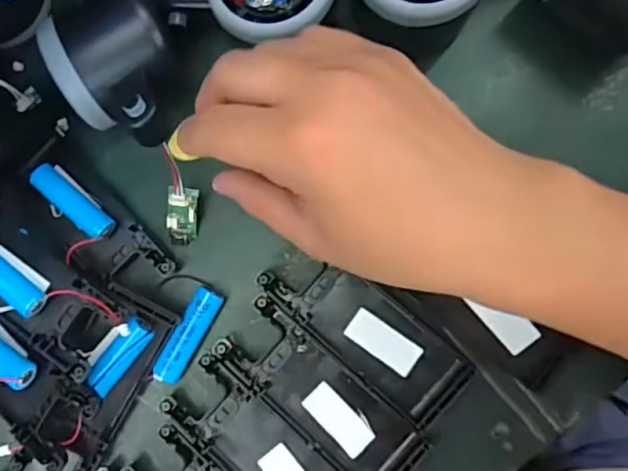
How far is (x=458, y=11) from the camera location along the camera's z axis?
249 mm

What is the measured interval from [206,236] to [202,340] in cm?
5.3

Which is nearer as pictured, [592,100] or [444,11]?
[444,11]

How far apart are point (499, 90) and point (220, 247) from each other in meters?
0.16

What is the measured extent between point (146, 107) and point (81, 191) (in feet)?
0.25

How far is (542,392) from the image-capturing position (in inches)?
11.14

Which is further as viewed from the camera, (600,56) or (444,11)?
(600,56)

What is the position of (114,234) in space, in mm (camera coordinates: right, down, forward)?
(-106, -1, 296)

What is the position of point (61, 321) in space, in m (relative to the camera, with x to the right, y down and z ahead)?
(-0.121, 0.041, 0.267)

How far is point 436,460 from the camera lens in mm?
286

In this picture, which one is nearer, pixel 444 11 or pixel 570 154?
pixel 444 11

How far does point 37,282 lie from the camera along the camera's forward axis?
10.53 inches

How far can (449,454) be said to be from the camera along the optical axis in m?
0.29

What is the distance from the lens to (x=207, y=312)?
0.28 metres

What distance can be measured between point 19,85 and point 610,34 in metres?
0.29

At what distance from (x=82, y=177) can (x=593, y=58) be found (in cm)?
25.5

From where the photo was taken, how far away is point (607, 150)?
0.29 m

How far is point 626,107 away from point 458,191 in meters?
0.16

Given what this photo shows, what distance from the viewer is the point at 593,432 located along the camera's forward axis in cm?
39.0

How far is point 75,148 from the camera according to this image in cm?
29.8

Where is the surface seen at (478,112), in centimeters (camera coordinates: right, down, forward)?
(8.2, -6.4, 31.2)
